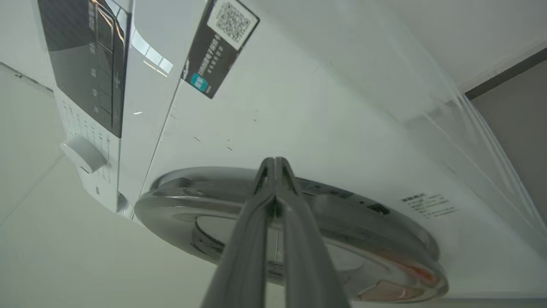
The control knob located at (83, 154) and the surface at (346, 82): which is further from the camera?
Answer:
The control knob located at (83, 154)
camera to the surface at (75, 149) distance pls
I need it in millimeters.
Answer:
Roughly 266 millimeters
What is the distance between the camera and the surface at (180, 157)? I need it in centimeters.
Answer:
Roughly 22.7 centimeters
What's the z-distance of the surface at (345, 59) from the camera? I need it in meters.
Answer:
Roughly 0.130 meters
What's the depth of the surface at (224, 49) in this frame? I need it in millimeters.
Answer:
Roughly 129 millimeters
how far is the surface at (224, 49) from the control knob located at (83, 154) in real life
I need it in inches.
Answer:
Roughly 10.5 inches
